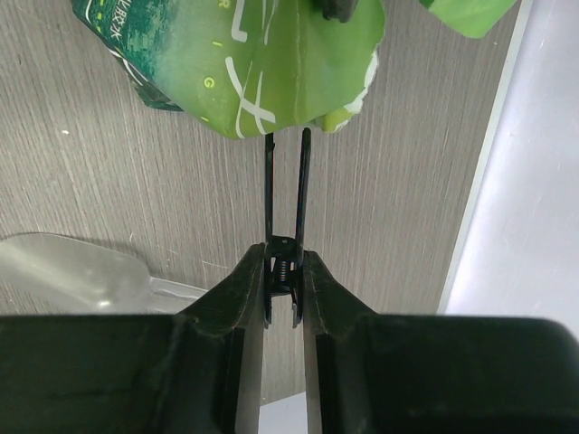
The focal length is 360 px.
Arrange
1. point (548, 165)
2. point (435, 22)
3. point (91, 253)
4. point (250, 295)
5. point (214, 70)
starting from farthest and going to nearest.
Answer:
point (548, 165)
point (435, 22)
point (91, 253)
point (214, 70)
point (250, 295)

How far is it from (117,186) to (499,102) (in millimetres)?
407

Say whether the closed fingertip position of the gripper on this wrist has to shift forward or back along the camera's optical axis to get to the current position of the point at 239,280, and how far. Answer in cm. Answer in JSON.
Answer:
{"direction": "back", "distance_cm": 4.4}

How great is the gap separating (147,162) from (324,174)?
0.16m

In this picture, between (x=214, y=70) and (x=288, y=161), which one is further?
(x=288, y=161)

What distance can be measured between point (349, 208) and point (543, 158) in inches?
8.77

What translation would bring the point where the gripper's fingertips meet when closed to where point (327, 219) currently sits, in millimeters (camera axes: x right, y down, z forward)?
(41, -15, 221)

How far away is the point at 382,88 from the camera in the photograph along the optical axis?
32.7 centimetres

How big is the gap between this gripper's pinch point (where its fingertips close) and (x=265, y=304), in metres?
0.03

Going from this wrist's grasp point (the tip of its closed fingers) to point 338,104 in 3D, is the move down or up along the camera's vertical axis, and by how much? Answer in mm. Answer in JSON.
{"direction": "up", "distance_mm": 50}

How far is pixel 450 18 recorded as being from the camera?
0.12m

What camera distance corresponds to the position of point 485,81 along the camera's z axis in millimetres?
369

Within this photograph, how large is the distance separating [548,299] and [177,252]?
0.41m

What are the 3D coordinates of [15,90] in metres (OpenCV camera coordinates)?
(-0.180, -0.083, 0.230)

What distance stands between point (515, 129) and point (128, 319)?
1.577 feet

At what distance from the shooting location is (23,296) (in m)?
0.29

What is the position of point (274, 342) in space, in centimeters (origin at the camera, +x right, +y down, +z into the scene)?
(-1.9, 15.0, 42.2)

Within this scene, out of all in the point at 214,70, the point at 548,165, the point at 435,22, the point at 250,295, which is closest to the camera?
the point at 250,295

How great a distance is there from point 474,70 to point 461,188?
0.14m

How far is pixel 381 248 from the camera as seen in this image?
1.375 ft

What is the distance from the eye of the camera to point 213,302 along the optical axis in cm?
8.9

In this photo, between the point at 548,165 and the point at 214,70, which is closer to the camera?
the point at 214,70

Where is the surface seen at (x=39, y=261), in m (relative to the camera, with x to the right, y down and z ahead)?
(-0.197, 0.035, 0.274)

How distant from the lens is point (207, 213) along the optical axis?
1.044 ft

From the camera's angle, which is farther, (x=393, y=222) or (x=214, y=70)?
(x=393, y=222)

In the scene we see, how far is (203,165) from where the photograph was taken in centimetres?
29.8

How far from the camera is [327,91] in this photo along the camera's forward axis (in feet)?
0.32
